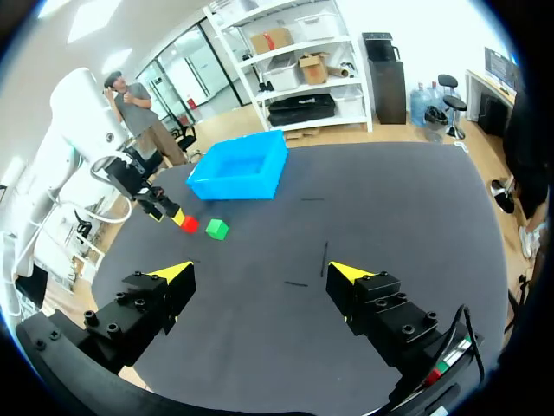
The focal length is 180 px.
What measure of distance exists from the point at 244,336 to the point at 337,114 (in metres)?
1.91

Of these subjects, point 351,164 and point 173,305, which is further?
point 351,164

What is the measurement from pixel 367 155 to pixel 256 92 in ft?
10.82

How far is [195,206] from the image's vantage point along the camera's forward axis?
1.573 feet

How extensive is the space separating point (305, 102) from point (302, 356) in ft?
6.51

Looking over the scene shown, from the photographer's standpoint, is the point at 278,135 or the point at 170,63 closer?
the point at 278,135

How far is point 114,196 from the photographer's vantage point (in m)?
2.29

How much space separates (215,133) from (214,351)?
316.1 centimetres

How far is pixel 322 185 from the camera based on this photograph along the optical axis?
35.9 centimetres

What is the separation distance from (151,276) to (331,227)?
0.27 meters

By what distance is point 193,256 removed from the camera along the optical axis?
0.36m

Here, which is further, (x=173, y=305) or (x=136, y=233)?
(x=136, y=233)

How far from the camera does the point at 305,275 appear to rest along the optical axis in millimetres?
256

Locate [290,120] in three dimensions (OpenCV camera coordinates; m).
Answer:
(0.242, -0.852, 1.763)

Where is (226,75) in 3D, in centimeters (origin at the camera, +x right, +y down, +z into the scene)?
(-79.7, -247.4, 291.3)

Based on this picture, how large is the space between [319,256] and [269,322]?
128 mm

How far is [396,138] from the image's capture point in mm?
1316

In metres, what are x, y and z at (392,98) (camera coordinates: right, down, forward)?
(1.201, -0.994, 1.238)

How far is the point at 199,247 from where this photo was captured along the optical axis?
37.5cm

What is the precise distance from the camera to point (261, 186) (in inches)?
14.19

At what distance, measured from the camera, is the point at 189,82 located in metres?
3.12

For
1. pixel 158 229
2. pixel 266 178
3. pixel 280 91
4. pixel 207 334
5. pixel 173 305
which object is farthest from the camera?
pixel 280 91

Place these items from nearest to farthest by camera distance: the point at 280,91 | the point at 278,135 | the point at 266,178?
1. the point at 266,178
2. the point at 278,135
3. the point at 280,91
